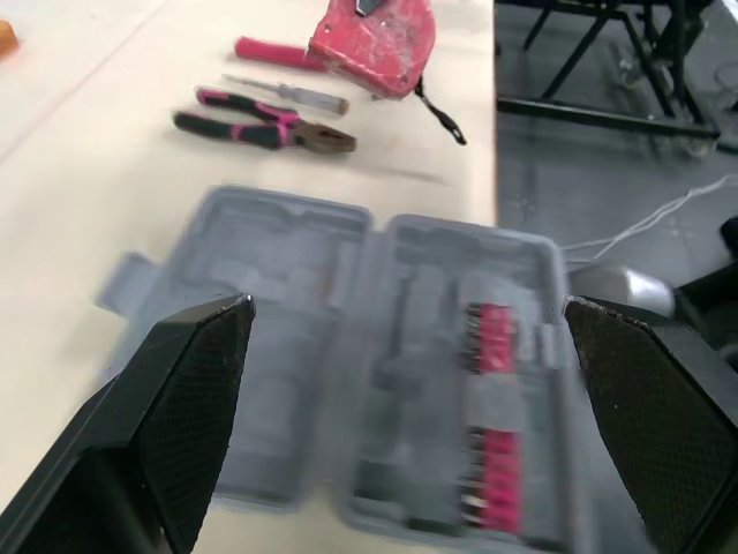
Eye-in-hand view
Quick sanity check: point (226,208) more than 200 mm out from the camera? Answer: Yes
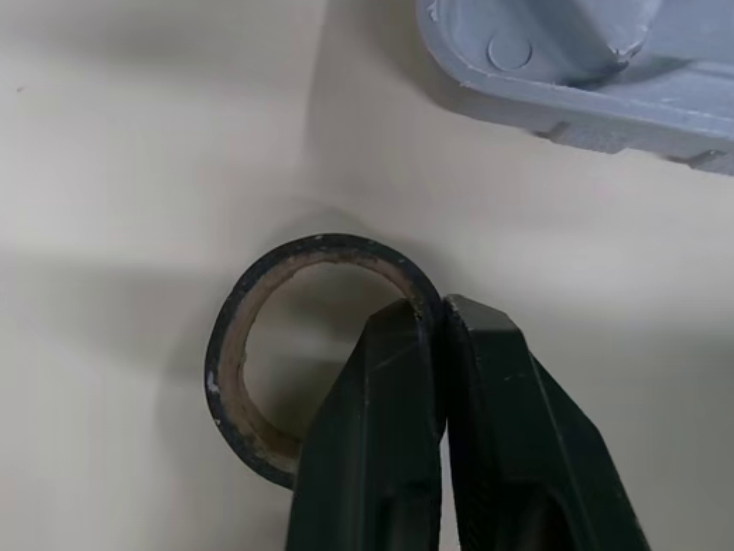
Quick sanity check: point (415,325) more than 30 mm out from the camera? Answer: Yes
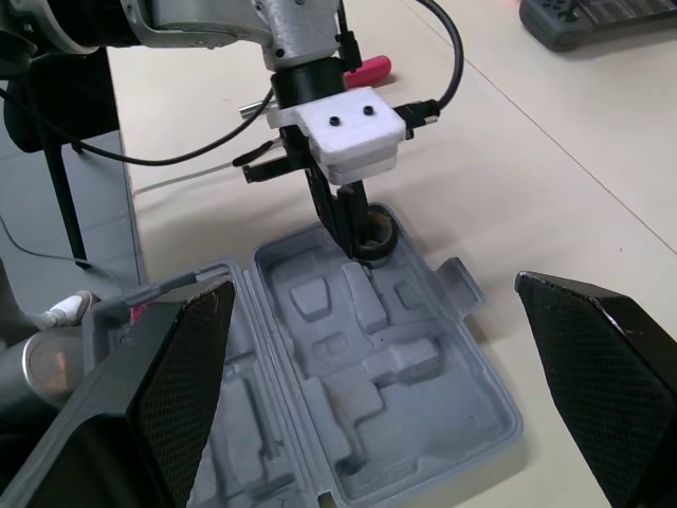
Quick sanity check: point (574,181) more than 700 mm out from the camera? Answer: No
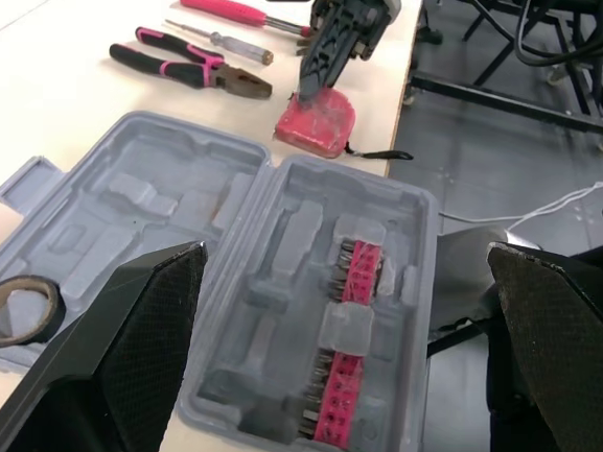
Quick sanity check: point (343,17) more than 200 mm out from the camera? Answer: Yes
